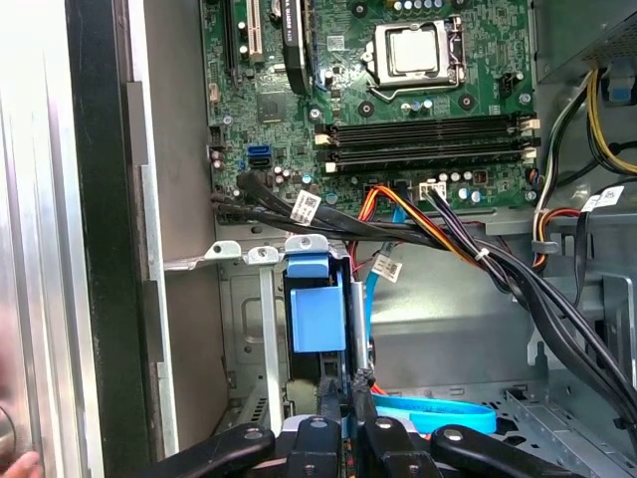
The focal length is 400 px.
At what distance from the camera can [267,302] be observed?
16.6cm

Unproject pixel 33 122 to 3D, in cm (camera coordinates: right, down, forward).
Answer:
(-23.7, -10.0, 32.4)

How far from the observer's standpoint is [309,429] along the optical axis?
0.367ft

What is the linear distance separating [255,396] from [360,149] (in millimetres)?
206

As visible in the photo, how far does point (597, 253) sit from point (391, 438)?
0.669 feet

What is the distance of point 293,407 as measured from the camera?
0.547 feet

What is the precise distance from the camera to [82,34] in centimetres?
14.3

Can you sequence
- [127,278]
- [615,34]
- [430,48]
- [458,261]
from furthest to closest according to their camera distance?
[458,261] → [430,48] → [615,34] → [127,278]

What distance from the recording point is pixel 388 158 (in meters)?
0.29

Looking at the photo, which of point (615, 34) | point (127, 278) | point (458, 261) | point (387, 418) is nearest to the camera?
point (387, 418)

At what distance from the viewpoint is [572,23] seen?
257mm

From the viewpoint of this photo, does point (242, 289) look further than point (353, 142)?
Yes

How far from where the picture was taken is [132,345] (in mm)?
146

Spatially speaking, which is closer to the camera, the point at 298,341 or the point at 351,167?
the point at 298,341

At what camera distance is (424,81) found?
0.29 metres

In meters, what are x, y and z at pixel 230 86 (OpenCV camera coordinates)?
(-0.068, -0.121, 0.300)

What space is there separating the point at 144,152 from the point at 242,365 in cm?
21.5

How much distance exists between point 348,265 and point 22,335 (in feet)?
1.03

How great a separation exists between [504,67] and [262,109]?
18.6cm

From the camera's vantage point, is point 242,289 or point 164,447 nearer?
point 164,447

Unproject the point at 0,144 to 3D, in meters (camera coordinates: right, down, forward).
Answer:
(-0.265, -0.082, 0.324)

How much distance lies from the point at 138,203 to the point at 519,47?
0.966ft

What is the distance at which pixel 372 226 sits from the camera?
235 millimetres
